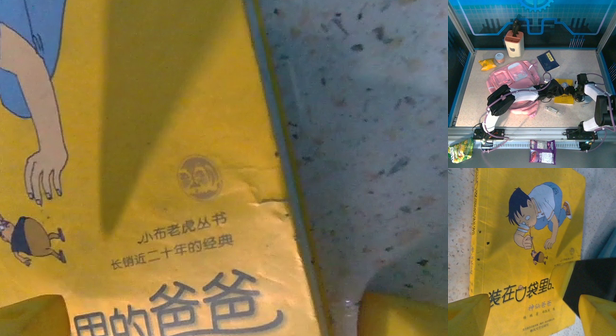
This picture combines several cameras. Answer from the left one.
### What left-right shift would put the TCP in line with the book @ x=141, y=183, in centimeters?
1.7 centimeters left.

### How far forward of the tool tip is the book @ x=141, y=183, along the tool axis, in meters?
0.008 meters.

